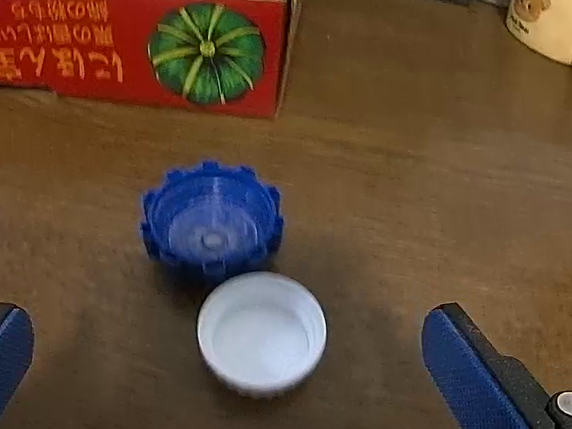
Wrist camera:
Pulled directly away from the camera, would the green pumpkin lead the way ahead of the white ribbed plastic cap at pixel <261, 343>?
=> yes
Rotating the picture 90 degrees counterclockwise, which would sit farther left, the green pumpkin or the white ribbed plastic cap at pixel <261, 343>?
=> the green pumpkin
